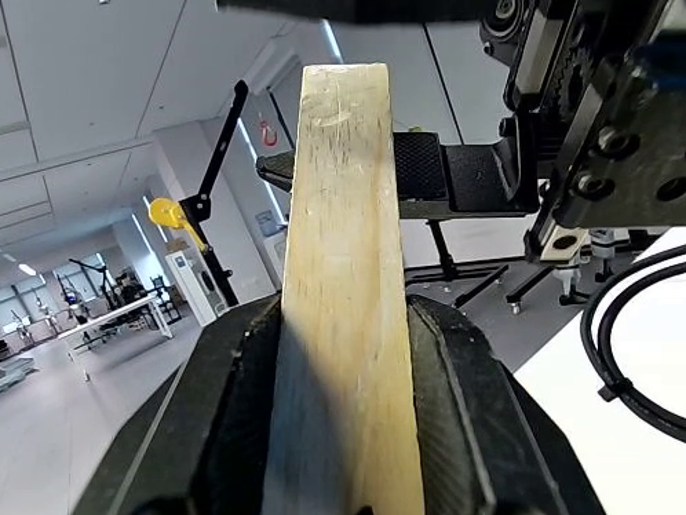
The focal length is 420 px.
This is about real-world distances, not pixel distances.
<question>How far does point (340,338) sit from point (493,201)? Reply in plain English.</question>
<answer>The distance from point (493,201) to point (340,338) is 3.7in.</answer>
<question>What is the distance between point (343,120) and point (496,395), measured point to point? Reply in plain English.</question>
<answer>The segment joining point (343,120) and point (496,395) has a length of 3.4in.</answer>
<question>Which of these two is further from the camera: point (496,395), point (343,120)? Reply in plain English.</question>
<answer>For point (496,395) versus point (343,120), the deeper object is point (343,120).</answer>
